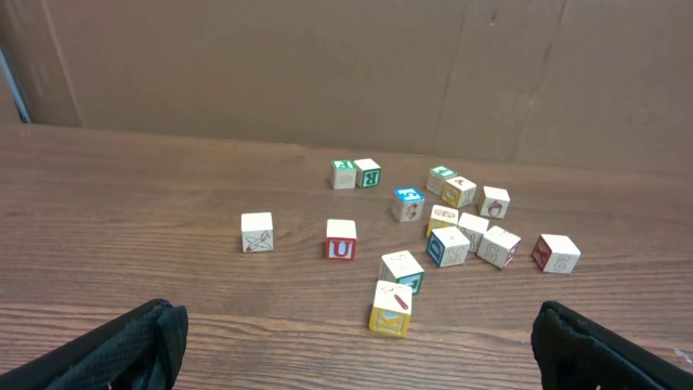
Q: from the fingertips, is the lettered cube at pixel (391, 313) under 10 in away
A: Yes.
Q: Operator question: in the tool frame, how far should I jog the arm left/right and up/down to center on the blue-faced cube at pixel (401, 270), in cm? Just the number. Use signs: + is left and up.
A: -4.8, -12.4
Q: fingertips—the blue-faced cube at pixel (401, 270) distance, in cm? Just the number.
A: 22.4
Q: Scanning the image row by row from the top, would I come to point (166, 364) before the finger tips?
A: No.
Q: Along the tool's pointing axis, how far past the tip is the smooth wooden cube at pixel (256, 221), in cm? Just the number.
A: 23.5
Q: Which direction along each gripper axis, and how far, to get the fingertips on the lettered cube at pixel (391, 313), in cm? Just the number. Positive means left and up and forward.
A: -3.4, -13.1, +13.5
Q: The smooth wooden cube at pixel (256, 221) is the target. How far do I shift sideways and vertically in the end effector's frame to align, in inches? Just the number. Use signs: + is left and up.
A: +3.6, -4.2
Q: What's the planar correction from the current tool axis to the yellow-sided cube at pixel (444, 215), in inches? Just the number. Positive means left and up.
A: -4.3, -4.7
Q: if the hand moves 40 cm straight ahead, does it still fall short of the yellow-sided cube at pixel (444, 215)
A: No.
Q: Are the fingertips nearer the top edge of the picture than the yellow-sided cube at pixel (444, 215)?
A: No.
